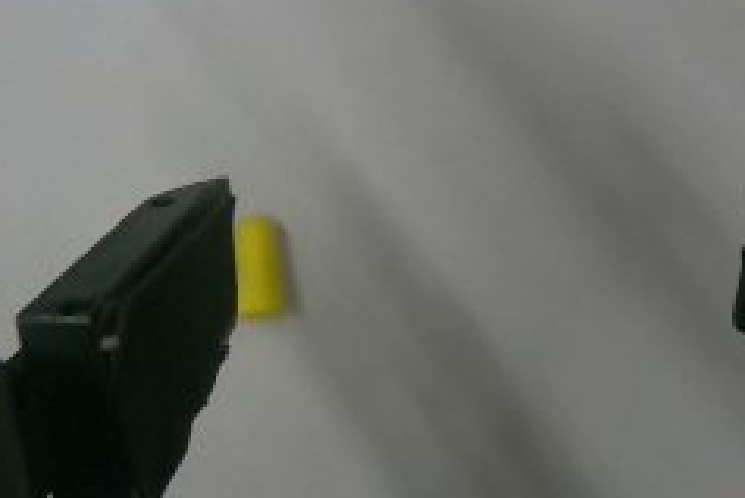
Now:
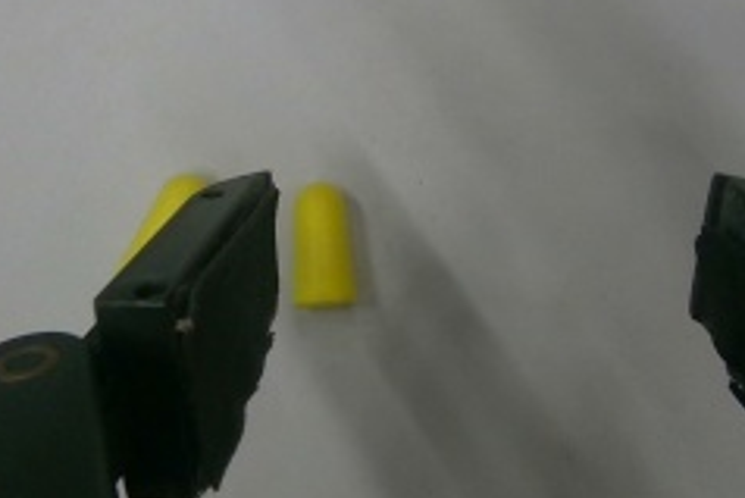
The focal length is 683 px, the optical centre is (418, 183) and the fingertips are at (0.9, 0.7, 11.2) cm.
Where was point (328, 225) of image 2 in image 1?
[259, 247]
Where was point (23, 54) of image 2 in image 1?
[5, 111]
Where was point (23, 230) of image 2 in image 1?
[4, 259]
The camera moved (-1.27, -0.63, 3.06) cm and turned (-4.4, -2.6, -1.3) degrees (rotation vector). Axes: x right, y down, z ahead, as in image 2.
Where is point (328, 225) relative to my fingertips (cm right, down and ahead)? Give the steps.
Same point in image 1: (259, 247)
Lens distortion: small
Corrected for the turn = (259, 247) rotated by (4.4, 2.6, 1.3) degrees = (291, 191)
Disparity in x = 291 - 328 = -37 px
Pixels from centre = 291 - 418 = -127 px
Depth = (focal length · move right - pixels from centre · move ahead) / disparity = (683 · (-1.27) - (-127) · 3.06) / (-37) = (-867.41 - (-388.62)) / (-37) = -478.79 / (-37) = 12.9 cm
Right of the camera = (x - centre x) · depth / focal length = (328 - 418) · 12.9 / 683 = -1.7 cm
Down from the camera = (y - centre y) · depth / focal length = (225 - 183) · 12.9 / 683 = 0.8 cm
Offset = (right, down, depth) - fingertips = (-1.7, 0.8, 12.9) - (0.9, 0.7, 11.2) = (-2.6, 0.1, 1.7) cm
Would the fingertips close on that exact spot? no
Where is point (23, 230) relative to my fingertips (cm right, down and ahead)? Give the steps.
Same point in image 1: (4, 259)
Lens distortion: small
Corrected for the turn = (4, 259) rotated by (4.4, 2.6, 1.3) degrees = (46, 196)
Disparity in y = 196 - 230 = -34 px
Pixels from centre = 196 - 183 = 13 px
Depth = (focal length · move down - pixels from centre · move ahead) / disparity = (683 · (-0.63) - 13 · 3.06) / (-34) = (-430.29 - 39.78) / (-34) = -470.07 / (-34) = 13.8 cm
Right of the camera = (x - centre x) · depth / focal length = (23 - 418) · 13.8 / 683 = -8.0 cm
Down from the camera = (y - centre y) · depth / focal length = (230 - 183) · 13.8 / 683 = 0.9 cm
Offset = (right, down, depth) - fingertips = (-8.0, 0.9, 13.8) - (0.9, 0.7, 11.2) = (-8.9, 0.2, 2.6) cm
Would the fingertips close on that exact spot? no
